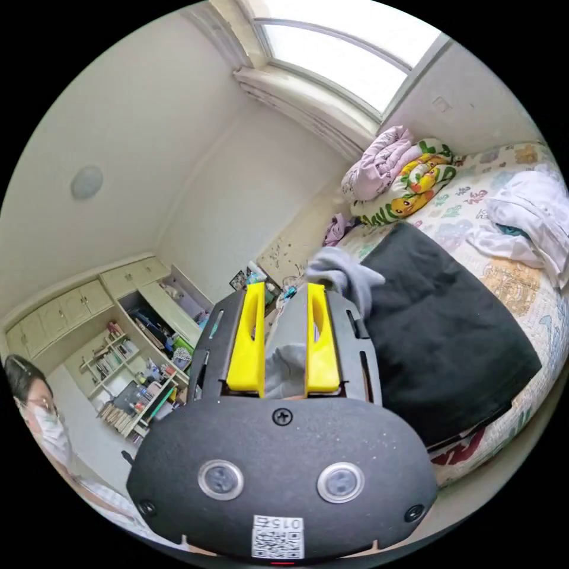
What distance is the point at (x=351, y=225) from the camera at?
2.11 m
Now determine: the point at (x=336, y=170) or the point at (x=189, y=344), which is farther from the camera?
the point at (x=189, y=344)
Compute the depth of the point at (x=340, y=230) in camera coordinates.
2.10 m
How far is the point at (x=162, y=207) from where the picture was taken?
2.24 m
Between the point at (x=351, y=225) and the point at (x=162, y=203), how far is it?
3.09 m
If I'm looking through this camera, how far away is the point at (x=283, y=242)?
2.51 m
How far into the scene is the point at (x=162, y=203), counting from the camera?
2.17 m
